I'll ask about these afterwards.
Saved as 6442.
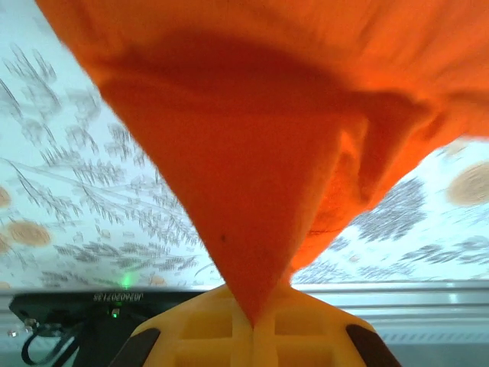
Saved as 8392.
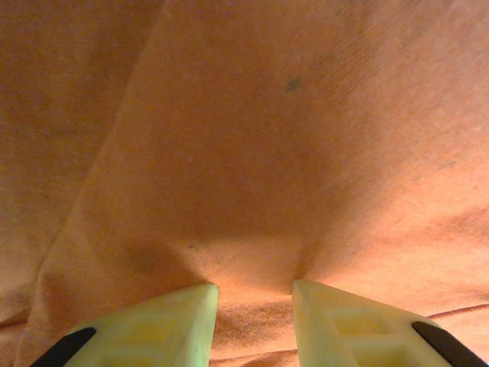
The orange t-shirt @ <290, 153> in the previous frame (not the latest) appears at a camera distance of 14.1 cm.
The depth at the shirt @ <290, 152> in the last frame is 6.9 cm.
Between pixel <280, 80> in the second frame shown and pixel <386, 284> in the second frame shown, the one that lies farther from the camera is pixel <386, 284> in the second frame shown.
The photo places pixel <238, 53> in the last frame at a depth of 5.4 cm.
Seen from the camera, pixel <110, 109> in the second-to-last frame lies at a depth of 15.8 cm.
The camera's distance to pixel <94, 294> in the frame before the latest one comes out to 27.1 cm.
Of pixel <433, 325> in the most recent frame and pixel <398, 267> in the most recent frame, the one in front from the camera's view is pixel <433, 325> in the most recent frame.
